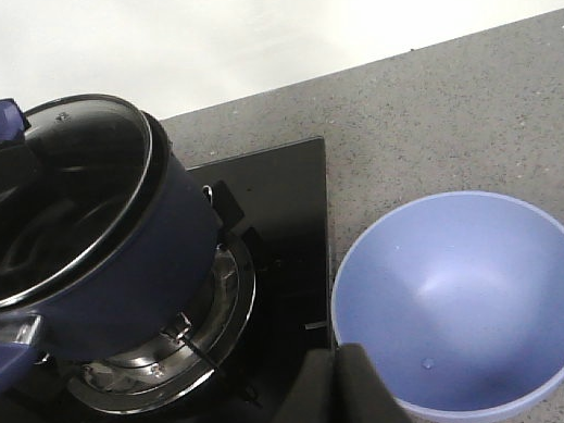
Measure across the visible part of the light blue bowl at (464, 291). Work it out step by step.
True span ≈ 15.0 cm
Opposite edges: (385, 216), (554, 388)
Span in pixels = √((554 - 385)² + (388 - 216)²) = 241 px
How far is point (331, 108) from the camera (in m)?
0.56
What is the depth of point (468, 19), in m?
0.57
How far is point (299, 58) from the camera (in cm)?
58.3
